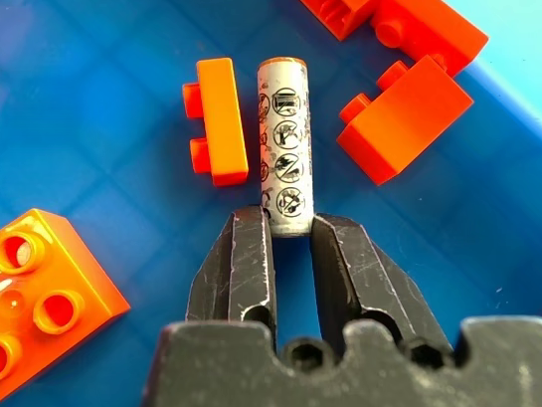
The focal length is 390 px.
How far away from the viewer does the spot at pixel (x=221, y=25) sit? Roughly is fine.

The spot at pixel (x=221, y=25) sits 0.13 m from the camera.

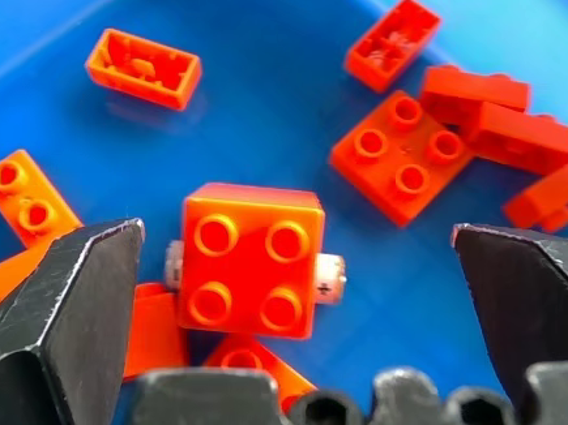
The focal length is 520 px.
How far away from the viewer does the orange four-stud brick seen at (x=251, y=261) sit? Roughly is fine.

The orange four-stud brick seen at (x=251, y=261) sits 0.12 m from the camera.

